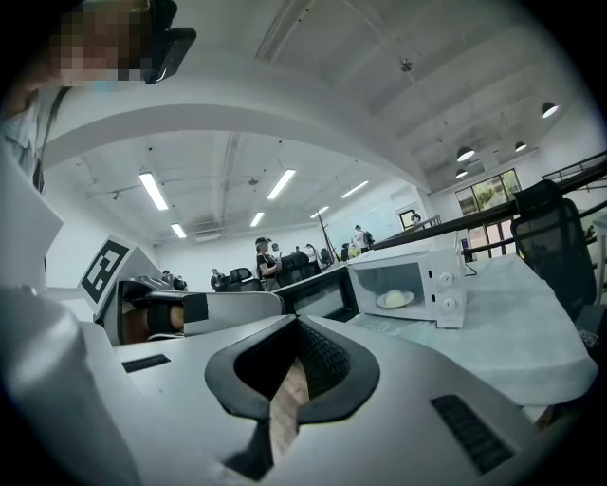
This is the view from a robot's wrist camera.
- I'd like to know the distance between the white microwave at <407, 280> and the spot at pixel <199, 152>. Answer in feet. Answer in JSON.
- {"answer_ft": 11.4}
- From where this photo was taken, how far away is the spot at pixel <309, 283> (feet)? Answer in JSON.
- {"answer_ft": 1.8}
- how far away is the white microwave at <407, 280> from the camera in this shot
Answer in feet. Answer in JSON.
- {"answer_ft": 2.1}
- is the spot at pixel <254, 151> nearer to camera compared to the spot at pixel <199, 152>
Answer in JSON.
- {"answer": false}
- Could you estimate how far the spot at pixel <341, 153> is from the camera (feet)? Answer in JSON.
- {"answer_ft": 5.1}
- Looking at this photo, what's the depth of the spot at pixel <321, 141> (feet)? Answer in JSON.
- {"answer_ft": 4.3}
- Depth estimate for the spot at pixel <413, 134>, please. Answer in feet. Answer in JSON.
- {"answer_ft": 8.9}
